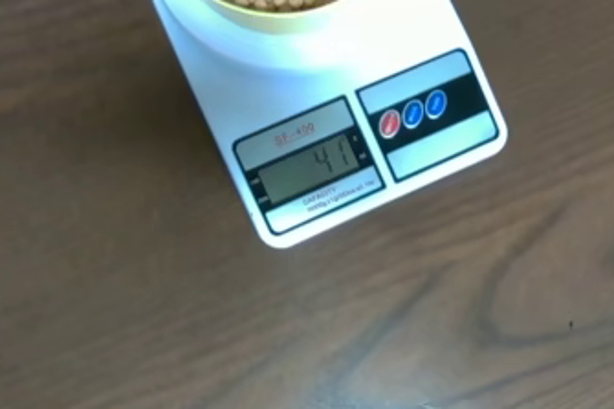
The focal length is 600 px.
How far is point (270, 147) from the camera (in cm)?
31.8
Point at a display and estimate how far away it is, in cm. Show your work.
Position in the image: (325, 162)
Edges: (264, 188), (353, 150)
Size in the image = √((353 - 264)² + (188 - 150)²) = 97 px
True size ≈ 5.2 cm
Distance from the camera = focal length · true size / size in the image = 600 · 5.2 / 97 = 32.2 cm
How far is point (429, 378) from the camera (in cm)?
33.4
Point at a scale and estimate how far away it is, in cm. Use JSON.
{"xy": [352, 112], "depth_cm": 32.5}
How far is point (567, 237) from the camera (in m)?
0.352
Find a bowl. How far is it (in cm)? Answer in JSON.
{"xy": [263, 21], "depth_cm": 26.9}
